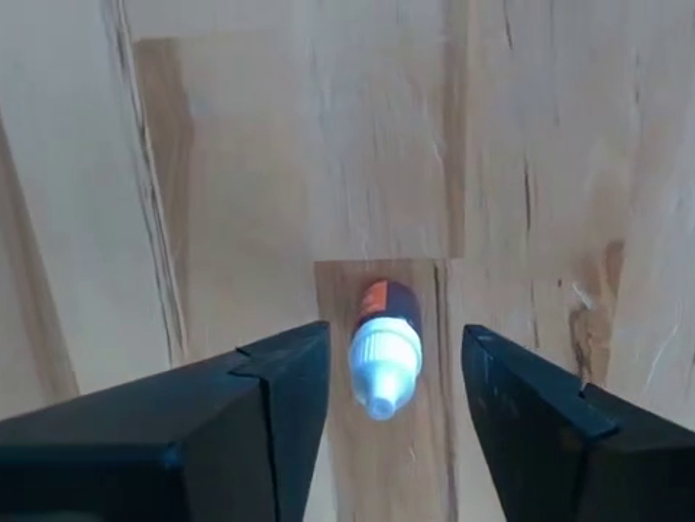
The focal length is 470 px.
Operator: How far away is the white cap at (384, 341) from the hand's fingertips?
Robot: 5 mm
